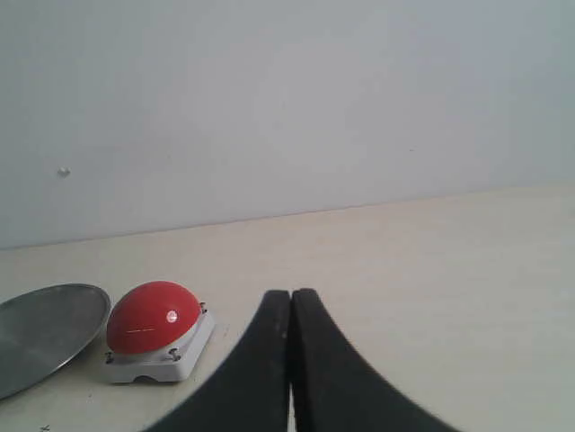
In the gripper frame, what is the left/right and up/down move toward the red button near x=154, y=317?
12.1 cm left / 17.2 cm down.
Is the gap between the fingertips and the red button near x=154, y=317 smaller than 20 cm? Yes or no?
No.
